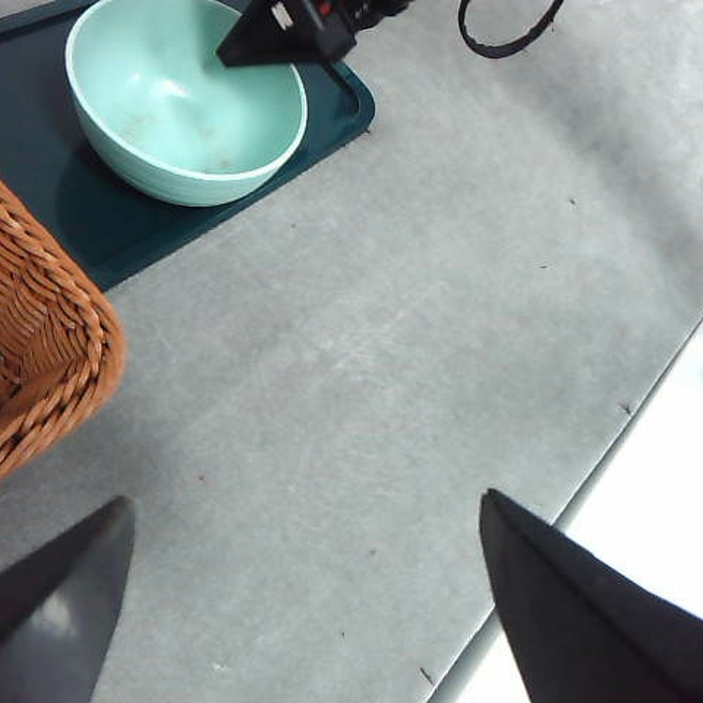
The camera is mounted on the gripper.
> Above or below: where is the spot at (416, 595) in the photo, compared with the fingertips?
below
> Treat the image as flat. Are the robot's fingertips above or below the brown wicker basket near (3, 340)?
below
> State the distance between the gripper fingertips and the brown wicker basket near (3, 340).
8.6 in
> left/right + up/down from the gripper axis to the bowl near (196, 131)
left 2.7 in, up 2.2 in
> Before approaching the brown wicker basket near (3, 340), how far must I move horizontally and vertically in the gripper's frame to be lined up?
left 5.3 in, down 1.0 in
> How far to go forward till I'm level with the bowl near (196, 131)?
12.1 in
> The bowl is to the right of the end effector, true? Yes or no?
no
